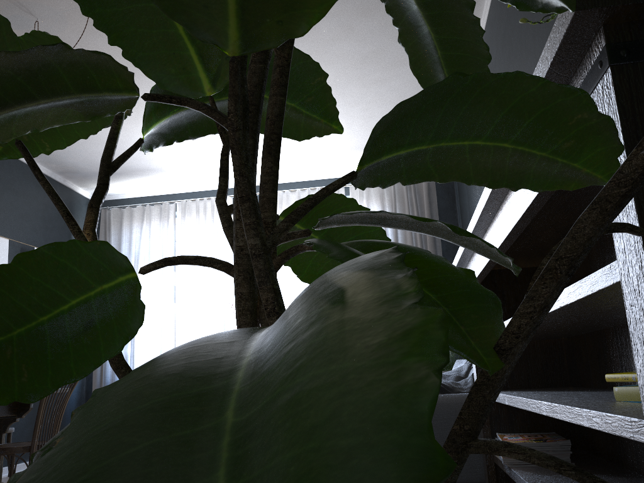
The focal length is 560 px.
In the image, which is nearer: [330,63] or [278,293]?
[278,293]

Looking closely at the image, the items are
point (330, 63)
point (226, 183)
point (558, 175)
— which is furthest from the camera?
point (330, 63)

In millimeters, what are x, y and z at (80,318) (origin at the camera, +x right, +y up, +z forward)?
(-162, -46, 375)

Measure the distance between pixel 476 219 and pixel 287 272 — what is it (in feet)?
14.7

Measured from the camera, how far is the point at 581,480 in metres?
0.28

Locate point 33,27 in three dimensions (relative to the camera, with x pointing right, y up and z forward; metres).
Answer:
(-1.86, 1.44, 3.60)

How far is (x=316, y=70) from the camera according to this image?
0.63 m

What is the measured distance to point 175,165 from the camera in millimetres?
5962

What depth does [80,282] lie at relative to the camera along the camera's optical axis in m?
0.38

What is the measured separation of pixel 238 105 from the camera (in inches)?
12.5

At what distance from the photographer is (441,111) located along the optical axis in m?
0.39

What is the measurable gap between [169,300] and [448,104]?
614 centimetres

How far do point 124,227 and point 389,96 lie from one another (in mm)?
3543

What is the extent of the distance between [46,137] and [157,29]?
39 cm

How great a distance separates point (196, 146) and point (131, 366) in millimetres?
2508

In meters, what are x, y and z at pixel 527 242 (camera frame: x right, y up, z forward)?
(0.73, 0.03, 1.98)

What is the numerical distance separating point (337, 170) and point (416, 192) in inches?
37.0

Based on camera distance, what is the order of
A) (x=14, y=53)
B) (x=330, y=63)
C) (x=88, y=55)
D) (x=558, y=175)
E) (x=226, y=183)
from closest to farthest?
(x=14, y=53)
(x=88, y=55)
(x=558, y=175)
(x=226, y=183)
(x=330, y=63)

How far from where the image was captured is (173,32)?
48cm

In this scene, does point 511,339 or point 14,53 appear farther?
point 14,53

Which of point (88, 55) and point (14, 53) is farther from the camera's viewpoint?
point (88, 55)

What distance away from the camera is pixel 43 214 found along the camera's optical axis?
19.0 ft

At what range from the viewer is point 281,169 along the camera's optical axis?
6216 mm
